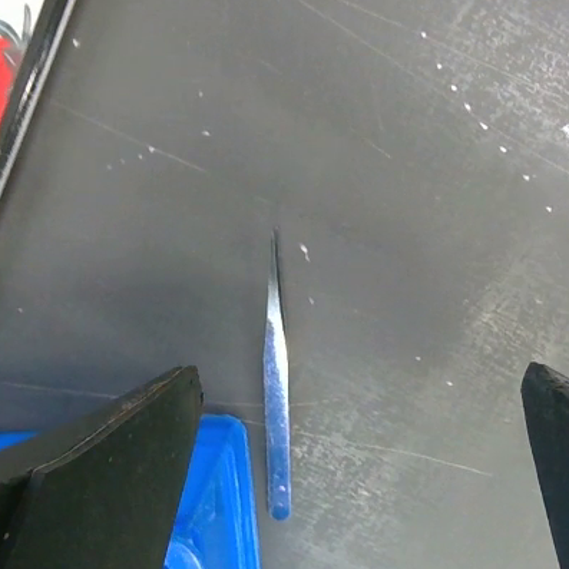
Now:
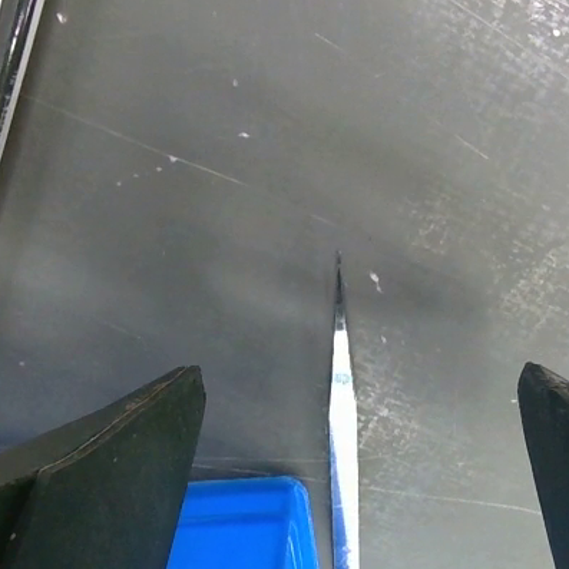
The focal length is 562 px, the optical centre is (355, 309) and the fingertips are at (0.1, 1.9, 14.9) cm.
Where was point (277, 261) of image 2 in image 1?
[228, 233]
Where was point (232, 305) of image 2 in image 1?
[192, 268]
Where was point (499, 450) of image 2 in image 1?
[409, 402]
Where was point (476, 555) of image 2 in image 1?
[393, 500]
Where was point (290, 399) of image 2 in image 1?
[234, 349]
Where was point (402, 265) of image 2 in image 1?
[326, 239]
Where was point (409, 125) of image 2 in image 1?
[331, 130]
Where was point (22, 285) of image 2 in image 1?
[27, 245]
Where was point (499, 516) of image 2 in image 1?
[412, 464]
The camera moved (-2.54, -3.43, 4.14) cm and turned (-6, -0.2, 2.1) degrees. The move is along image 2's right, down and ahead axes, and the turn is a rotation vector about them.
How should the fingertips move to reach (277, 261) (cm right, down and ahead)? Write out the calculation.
Match in image 1: (228, 233)
Lens distortion: small
With the camera's turn undone = (228, 233) rotated by (6, 0.2, -2.1) degrees = (224, 177)
Shift in y = 177 - 261 = -84 px
Pixels from centre = 177 - 309 = -132 px
Depth = (focal length · move down - pixels from centre · move ahead) / shift = (562 · (-3.43) - (-132) · 4.14) / (-84) = (-1927.66 - (-546.48)) / (-84) = -1381.18 / (-84) = 16.4 cm
Right of the camera = (x - centre x) · depth / focal length = (277 - 355) · 16.4 / 562 = -2.3 cm
Down from the camera = (y - centre y) · depth / focal length = (261 - 309) · 16.4 / 562 = -1.4 cm
Offset = (right, down, depth) - fingertips = (-2.3, -1.4, 16.4) - (0.1, 1.9, 14.9) = (-2.4, -3.3, 1.5) cm
Would closing now pinch that exact spot? no
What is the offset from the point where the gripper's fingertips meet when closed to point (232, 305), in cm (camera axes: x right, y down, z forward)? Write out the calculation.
Match in image 1: (192, 268)
Lens distortion: small
With the camera's turn undone = (192, 268) rotated by (6, 0.2, -2.1) degrees = (190, 214)
Shift in y = 214 - 305 = -91 px
Pixels from centre = 214 - 309 = -95 px
Depth = (focal length · move down - pixels from centre · move ahead) / shift = (562 · (-3.43) - (-95) · 4.14) / (-91) = (-1927.66 - (-393.3)) / (-91) = -1534.36 / (-91) = 16.9 cm
Right of the camera = (x - centre x) · depth / focal length = (232 - 355) · 16.9 / 562 = -3.7 cm
Down from the camera = (y - centre y) · depth / focal length = (305 - 309) · 16.9 / 562 = -0.1 cm
Offset = (right, down, depth) - fingertips = (-3.7, -0.1, 16.9) - (0.1, 1.9, 14.9) = (-3.8, -2.0, 2.0) cm
Would closing now pinch that exact spot? no
